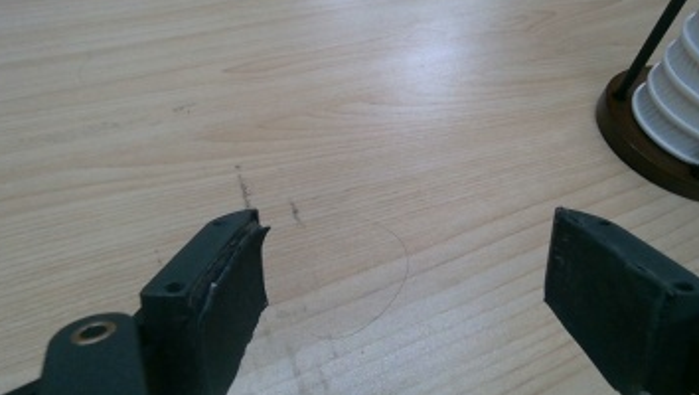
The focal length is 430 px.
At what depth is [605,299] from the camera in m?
0.080

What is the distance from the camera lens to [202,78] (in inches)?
10.44

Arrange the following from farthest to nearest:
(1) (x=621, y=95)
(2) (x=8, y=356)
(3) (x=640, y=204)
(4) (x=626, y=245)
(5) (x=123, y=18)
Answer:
(5) (x=123, y=18), (1) (x=621, y=95), (3) (x=640, y=204), (2) (x=8, y=356), (4) (x=626, y=245)

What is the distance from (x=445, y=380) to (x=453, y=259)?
0.178 feet

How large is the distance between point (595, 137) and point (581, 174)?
0.114 ft

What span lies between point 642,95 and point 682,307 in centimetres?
22.0

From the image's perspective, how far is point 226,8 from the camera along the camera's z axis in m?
0.313

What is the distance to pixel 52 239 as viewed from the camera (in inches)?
7.61

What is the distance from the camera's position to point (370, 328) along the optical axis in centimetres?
17.3

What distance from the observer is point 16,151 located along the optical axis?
0.734ft

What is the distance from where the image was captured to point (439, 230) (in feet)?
0.668

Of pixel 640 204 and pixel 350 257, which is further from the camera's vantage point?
pixel 640 204

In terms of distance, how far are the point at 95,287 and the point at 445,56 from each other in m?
0.243

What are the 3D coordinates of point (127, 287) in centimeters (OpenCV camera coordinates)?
(-9.3, 3.8, 18.1)

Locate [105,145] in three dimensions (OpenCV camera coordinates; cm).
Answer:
(-12.8, -2.7, 22.9)

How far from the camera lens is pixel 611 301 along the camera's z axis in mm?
79

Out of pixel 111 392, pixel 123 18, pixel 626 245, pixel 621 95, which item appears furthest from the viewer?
pixel 123 18

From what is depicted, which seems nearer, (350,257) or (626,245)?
(626,245)

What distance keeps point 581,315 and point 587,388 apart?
0.098 m

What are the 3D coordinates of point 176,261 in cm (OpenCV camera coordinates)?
(-3.0, 1.1, 7.5)

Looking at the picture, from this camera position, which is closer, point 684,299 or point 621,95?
point 684,299

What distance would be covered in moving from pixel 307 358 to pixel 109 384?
0.390 feet

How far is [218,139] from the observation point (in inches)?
9.23
